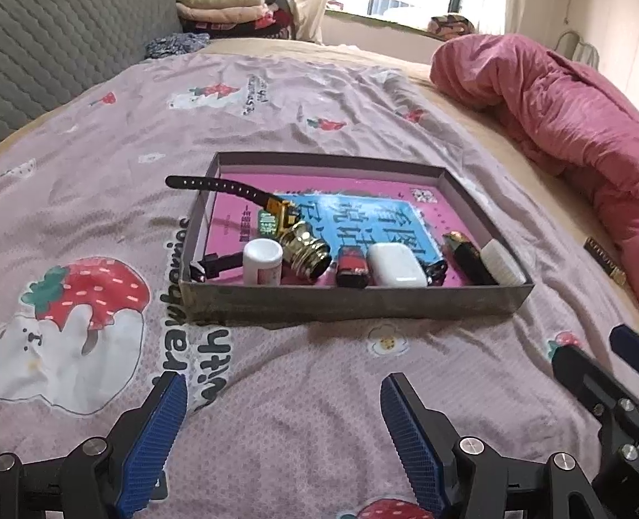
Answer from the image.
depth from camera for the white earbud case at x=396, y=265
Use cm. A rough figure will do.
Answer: 27 centimeters.
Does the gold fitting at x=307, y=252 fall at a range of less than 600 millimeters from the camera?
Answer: Yes.
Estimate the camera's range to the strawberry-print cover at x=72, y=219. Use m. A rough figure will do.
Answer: 0.29 meters.
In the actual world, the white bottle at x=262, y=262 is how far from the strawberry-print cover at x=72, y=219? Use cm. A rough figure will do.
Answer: 23 centimeters.
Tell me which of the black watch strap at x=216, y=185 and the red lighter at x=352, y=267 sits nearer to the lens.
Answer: The red lighter.
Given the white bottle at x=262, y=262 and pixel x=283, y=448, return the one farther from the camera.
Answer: The white bottle at x=262, y=262.
